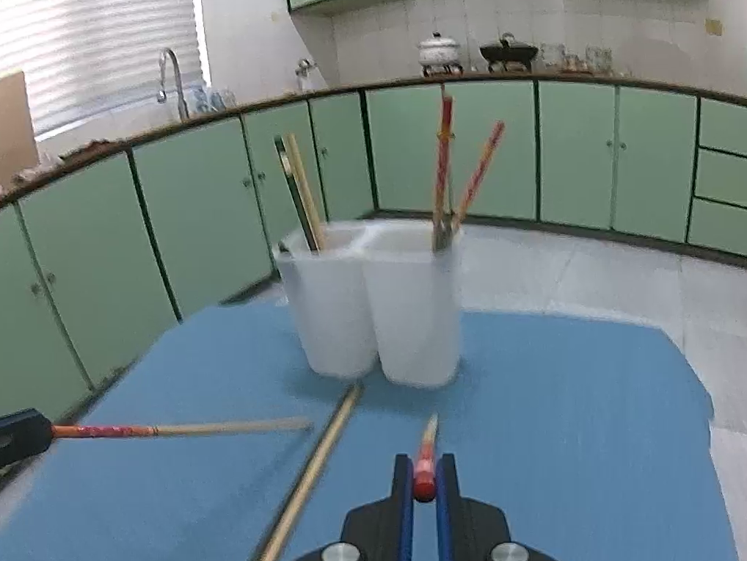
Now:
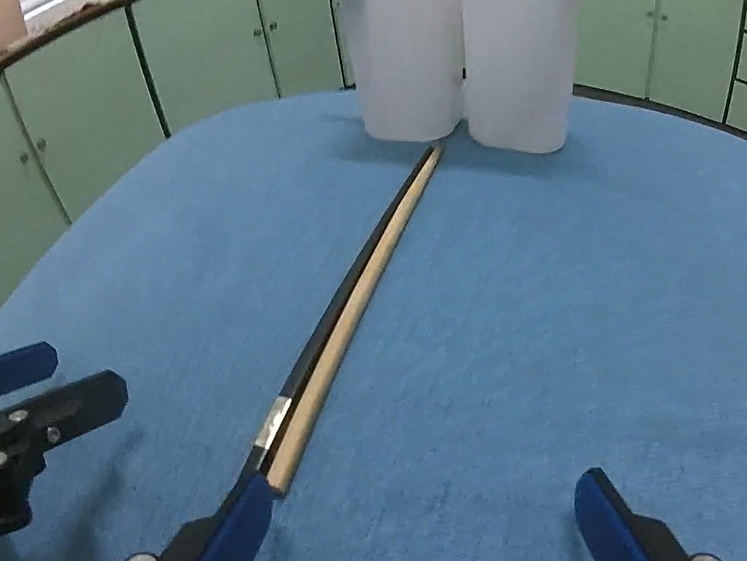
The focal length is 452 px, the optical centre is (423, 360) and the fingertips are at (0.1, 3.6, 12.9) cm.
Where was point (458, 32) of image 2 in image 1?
[366, 301]
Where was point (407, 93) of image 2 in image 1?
[334, 342]
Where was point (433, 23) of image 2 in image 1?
[348, 295]
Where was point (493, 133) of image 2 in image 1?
[398, 373]
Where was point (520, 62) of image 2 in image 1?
[409, 323]
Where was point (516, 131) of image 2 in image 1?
[414, 372]
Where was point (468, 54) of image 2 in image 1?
[374, 316]
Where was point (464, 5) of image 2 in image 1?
[367, 283]
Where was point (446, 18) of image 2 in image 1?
[357, 291]
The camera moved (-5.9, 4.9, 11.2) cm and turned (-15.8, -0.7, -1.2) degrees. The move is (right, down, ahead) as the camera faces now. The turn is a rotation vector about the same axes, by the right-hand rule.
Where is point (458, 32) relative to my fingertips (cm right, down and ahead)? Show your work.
Match in image 1: (366, 301)
Lens distortion: too large to triangulate
Depth ≈ 21.3 cm
Right of the camera ≈ 2.1 cm
Down from the camera ≈ -19.2 cm
Offset = (right, down, depth) − fingertips = (2.1, -19.2, 21.3) − (0.1, 3.6, 12.9) = (2.0, -22.8, 8.4) cm
Between the fingers? no
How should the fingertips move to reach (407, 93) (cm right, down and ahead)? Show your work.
Match in image 1: (334, 342)
Lens distortion: too large to triangulate
Depth ≈ 24.8 cm
Right of the camera ≈ -1.0 cm
Down from the camera ≈ -16.7 cm
Offset = (right, down, depth) − fingertips = (-1.0, -16.7, 24.8) − (0.1, 3.6, 12.9) = (-1.1, -20.3, 11.9) cm
Between the fingers? no
